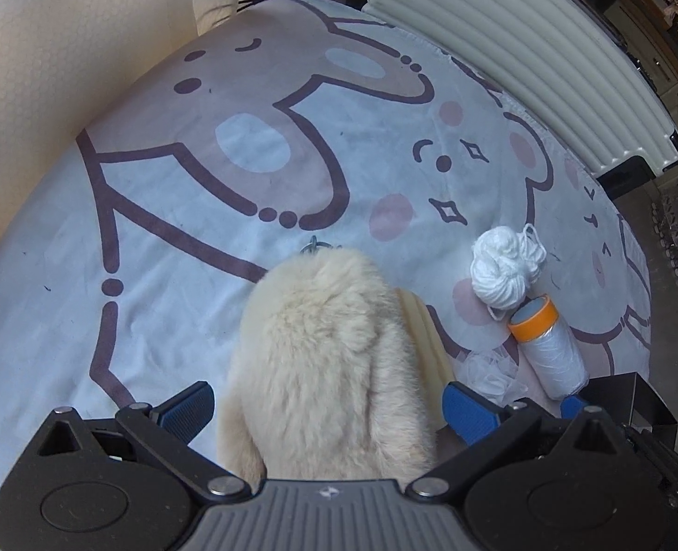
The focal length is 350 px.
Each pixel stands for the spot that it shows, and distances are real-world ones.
The direct distance between point (421,442) and point (208,300) works out to 14.3 cm.
The image puts point (356,67) at a depth of 31.3 cm.
Point (272,310) is at a depth of 15.5 cm.
The estimated depth of point (49,207) from the camera is 18.7 cm.
